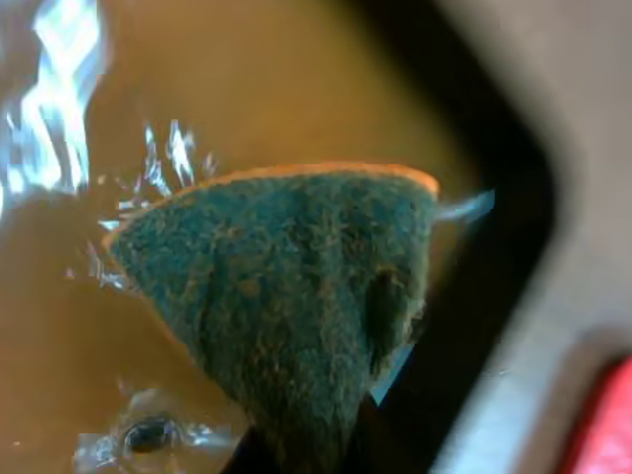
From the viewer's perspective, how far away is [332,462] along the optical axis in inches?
2.41

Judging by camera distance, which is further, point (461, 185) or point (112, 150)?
point (461, 185)

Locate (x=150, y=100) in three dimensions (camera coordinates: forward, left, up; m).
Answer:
(0.127, 0.046, 0.038)

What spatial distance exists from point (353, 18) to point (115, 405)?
0.142 meters

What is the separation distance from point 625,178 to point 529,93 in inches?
3.58

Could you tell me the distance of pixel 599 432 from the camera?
0.793ft

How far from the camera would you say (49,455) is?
118mm

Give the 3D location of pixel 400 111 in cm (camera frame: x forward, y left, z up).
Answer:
(16.7, -3.1, 4.6)

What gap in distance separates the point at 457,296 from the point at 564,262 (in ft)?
0.302

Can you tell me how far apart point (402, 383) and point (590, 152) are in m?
0.163

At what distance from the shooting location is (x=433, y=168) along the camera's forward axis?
175mm

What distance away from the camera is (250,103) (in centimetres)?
14.0

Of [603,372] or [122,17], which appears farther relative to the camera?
[603,372]

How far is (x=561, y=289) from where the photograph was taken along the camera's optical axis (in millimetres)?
225

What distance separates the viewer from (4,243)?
0.112 meters

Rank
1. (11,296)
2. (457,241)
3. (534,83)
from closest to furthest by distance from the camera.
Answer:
(11,296)
(457,241)
(534,83)

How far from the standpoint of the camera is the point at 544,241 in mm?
155
